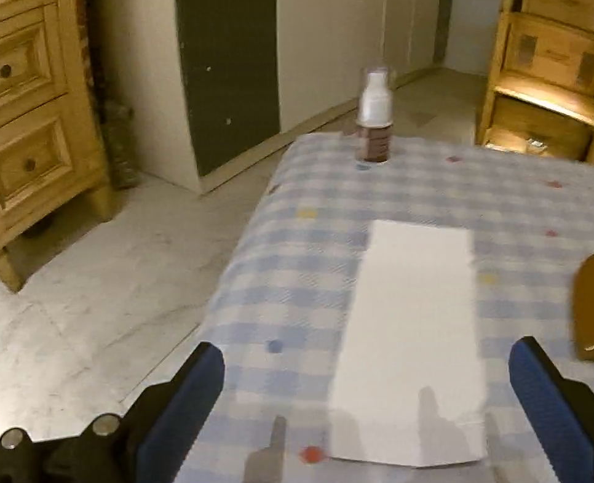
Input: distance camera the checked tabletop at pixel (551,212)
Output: 28.5 cm.
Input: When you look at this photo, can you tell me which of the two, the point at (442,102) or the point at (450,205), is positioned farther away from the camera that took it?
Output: The point at (442,102).
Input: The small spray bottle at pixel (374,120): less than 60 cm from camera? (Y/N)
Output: Y.
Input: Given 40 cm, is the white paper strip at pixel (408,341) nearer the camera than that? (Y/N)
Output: Y.
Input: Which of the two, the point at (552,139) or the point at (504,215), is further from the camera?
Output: The point at (552,139).
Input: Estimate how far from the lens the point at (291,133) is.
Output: 138.0 cm.
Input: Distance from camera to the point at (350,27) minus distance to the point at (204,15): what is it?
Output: 52.9 cm.
